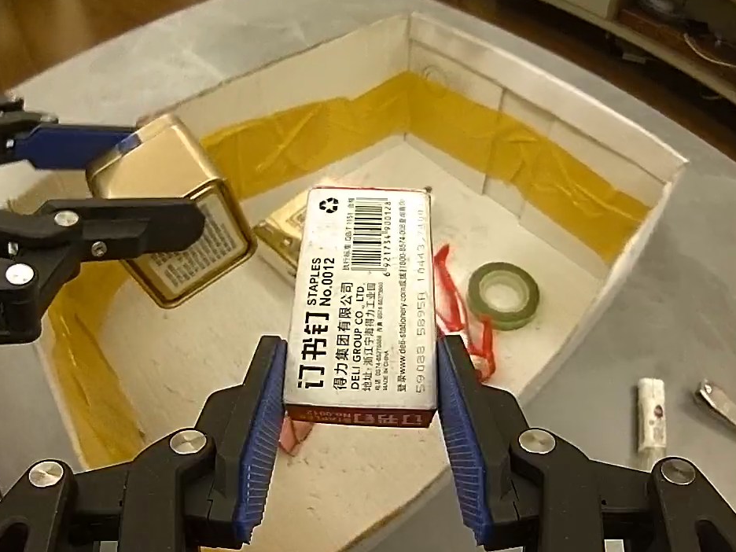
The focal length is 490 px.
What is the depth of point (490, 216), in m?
0.359
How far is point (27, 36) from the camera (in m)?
1.894
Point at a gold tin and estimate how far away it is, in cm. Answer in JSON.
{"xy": [167, 166], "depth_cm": 16.2}
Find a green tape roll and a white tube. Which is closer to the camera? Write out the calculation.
Green tape roll: at (505, 296), depth ≈ 30.7 cm
White tube: at (652, 410), depth ≈ 23.7 cm
Depths: 23.7 < 30.7
Closer to the camera: white tube
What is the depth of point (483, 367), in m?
0.268
